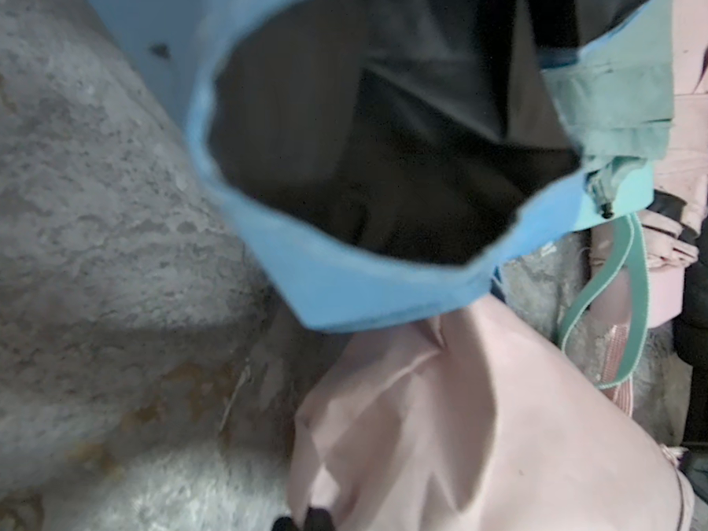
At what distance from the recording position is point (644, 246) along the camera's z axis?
0.217 metres

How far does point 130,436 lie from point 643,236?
7.67 inches

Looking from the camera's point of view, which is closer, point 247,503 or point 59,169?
point 59,169

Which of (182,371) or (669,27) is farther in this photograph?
(669,27)

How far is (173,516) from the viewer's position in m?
0.114

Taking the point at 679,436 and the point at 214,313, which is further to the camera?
the point at 679,436

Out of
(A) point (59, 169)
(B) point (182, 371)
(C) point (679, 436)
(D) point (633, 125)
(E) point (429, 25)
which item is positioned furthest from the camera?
(C) point (679, 436)

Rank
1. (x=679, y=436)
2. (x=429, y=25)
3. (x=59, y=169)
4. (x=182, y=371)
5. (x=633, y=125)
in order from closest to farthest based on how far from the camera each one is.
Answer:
(x=429, y=25)
(x=59, y=169)
(x=182, y=371)
(x=633, y=125)
(x=679, y=436)

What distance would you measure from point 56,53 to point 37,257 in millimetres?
35

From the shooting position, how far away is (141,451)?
107mm

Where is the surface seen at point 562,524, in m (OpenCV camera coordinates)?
(0.039, 0.046, 0.108)

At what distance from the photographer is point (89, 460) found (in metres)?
0.100

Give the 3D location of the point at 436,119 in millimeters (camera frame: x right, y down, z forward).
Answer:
(11, -19, 73)

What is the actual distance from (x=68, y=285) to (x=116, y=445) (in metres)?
0.032

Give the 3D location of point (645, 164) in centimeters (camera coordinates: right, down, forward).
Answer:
(9.7, -3.2, 18.7)

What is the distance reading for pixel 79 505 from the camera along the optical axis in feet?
0.327

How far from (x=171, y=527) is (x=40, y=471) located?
1.25 inches

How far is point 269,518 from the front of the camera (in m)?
0.132

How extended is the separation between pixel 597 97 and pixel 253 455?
5.43 inches

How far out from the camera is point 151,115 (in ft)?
0.340

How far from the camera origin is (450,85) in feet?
0.232

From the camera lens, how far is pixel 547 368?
0.380 feet
